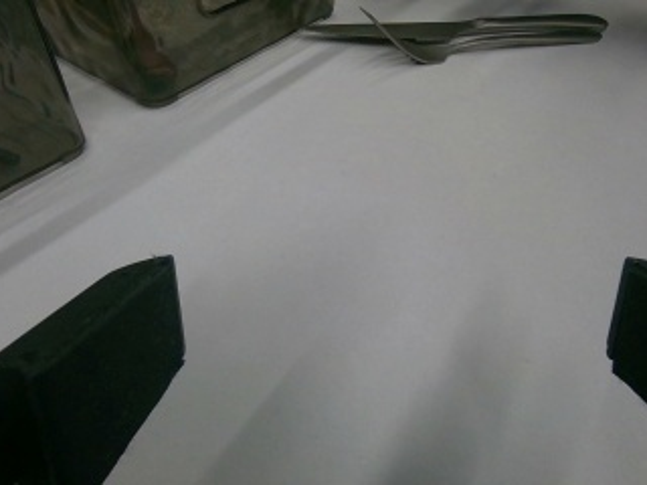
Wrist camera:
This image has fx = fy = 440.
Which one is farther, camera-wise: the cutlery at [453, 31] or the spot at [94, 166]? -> The cutlery at [453, 31] is the more distant one.
